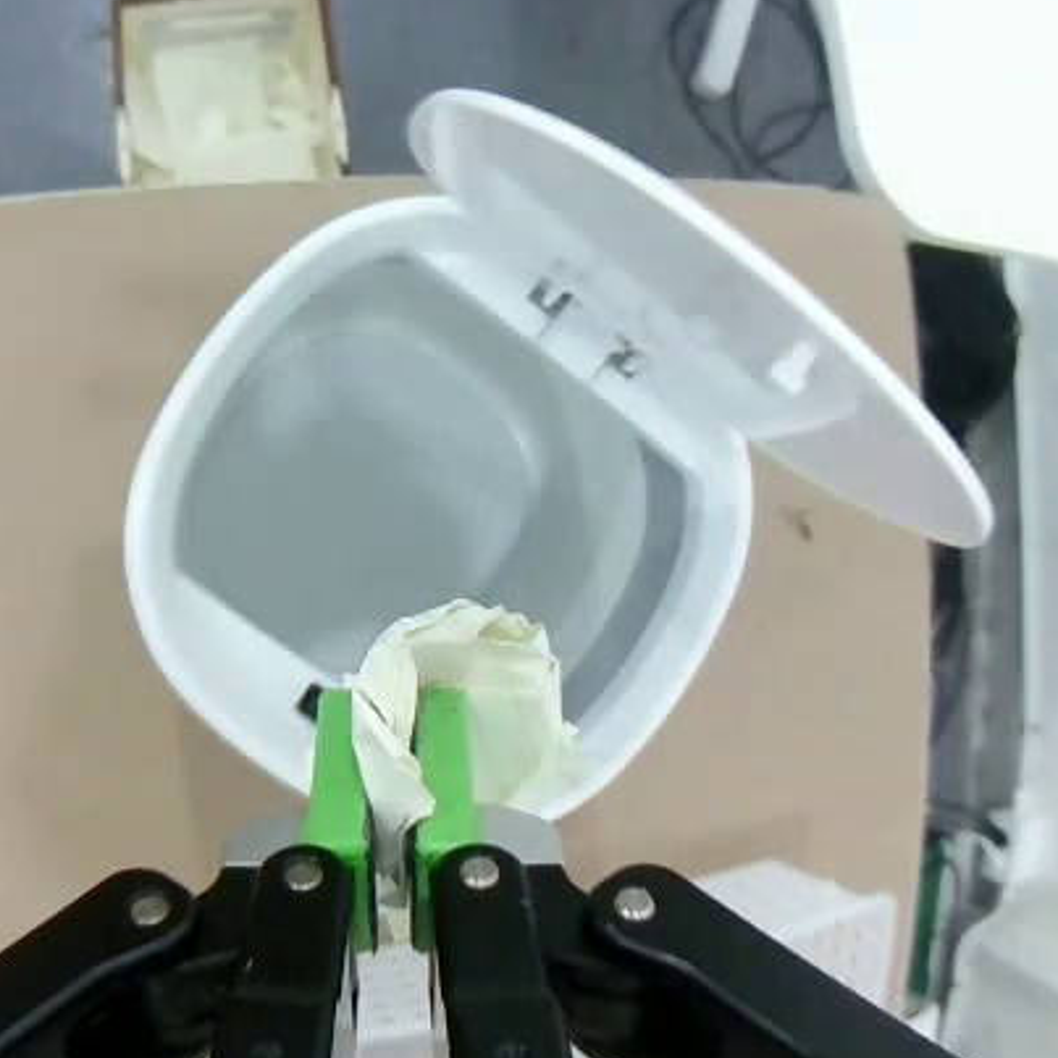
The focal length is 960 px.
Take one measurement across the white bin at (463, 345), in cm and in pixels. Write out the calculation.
Actual size ≈ 12.9 cm
Edge pixels: (263, 278), (689, 676)
Size in the image = √((689 − 263)² + (676 − 278)²) = 583 px
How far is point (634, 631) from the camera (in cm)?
23.3
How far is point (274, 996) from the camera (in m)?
0.08
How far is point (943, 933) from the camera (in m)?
1.32
